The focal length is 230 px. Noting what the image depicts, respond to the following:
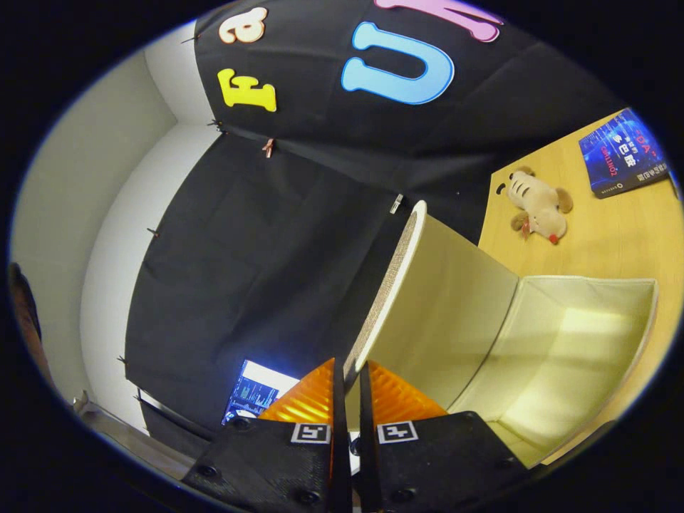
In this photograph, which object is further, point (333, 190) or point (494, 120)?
point (333, 190)

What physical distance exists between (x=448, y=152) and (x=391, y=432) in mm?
915

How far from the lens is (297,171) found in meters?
1.09

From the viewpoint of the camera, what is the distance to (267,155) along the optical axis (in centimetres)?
111.5

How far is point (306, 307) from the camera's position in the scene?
1.01 metres

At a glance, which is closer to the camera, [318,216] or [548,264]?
[548,264]

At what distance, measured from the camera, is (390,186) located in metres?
1.02

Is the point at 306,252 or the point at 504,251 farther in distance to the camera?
the point at 306,252

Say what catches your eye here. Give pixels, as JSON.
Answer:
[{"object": "storage box", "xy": [575, 356]}, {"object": "wooden table", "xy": [610, 242]}]

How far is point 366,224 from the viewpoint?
105.0 centimetres

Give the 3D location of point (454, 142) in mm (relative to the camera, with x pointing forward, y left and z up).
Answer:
(648, -381, 459)

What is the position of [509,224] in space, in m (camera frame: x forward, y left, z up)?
(0.543, -0.477, 0.113)

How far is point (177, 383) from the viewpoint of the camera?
3.097 feet

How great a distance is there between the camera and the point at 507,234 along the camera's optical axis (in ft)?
1.76

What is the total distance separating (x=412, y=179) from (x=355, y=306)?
0.70 metres

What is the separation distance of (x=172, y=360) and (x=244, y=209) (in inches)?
42.72

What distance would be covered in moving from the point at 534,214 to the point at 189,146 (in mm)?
1821

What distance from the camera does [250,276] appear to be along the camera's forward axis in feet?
3.41
